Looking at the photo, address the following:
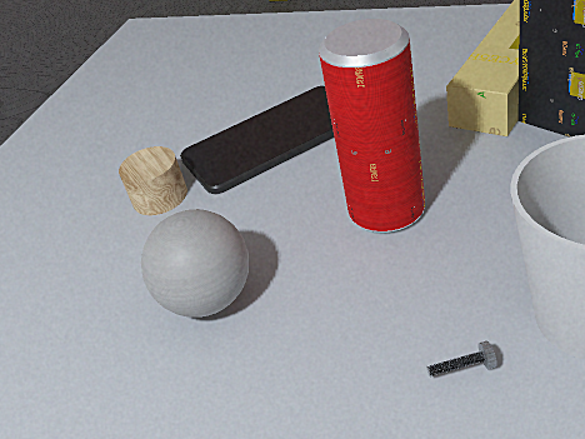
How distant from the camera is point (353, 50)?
0.397 meters

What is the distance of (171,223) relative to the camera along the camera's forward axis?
1.380 ft

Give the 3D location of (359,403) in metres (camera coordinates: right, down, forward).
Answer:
(0.036, 0.098, 0.381)

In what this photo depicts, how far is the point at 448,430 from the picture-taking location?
36.0 centimetres

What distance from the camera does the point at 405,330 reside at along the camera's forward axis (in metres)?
0.412

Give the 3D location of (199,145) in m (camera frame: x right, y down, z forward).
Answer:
(-0.078, -0.062, 0.587)

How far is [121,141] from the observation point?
631 mm

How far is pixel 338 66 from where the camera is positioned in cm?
39.7

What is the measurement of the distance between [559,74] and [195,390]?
0.323 meters

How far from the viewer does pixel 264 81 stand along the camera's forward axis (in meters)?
0.664

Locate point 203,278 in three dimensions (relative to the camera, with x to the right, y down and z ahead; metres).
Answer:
(-0.052, 0.034, 0.408)

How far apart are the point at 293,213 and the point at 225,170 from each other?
7.5 centimetres

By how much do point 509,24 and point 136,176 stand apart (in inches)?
12.86

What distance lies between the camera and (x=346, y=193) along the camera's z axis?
18.53 inches

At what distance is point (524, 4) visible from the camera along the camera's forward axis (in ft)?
1.565
